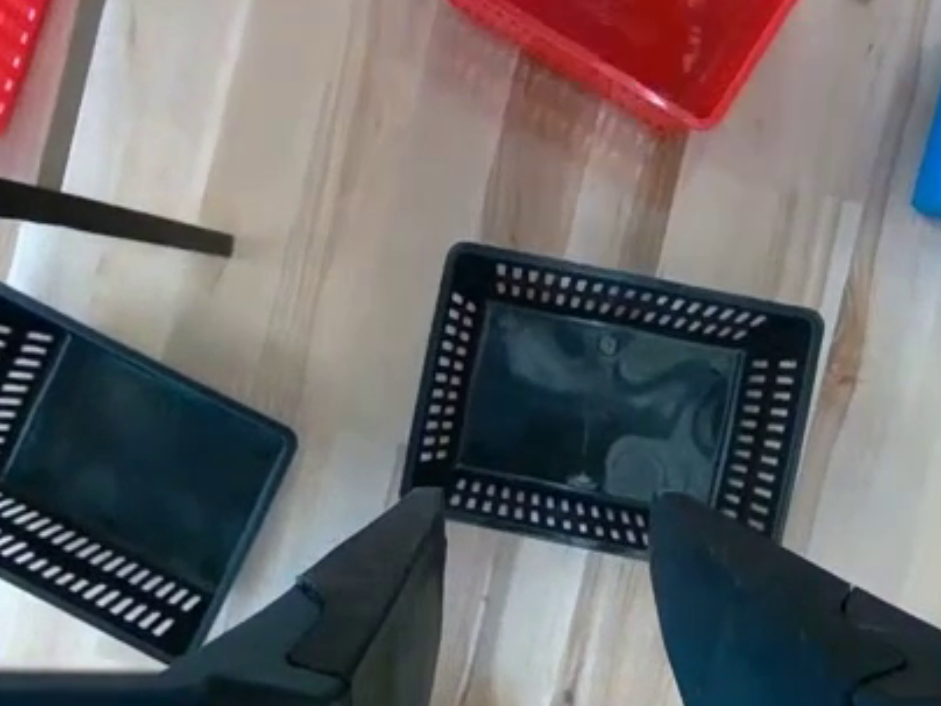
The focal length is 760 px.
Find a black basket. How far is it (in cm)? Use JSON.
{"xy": [609, 408], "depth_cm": 36.4}
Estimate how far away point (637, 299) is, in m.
0.329
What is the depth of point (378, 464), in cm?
37.2
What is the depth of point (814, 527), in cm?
36.6
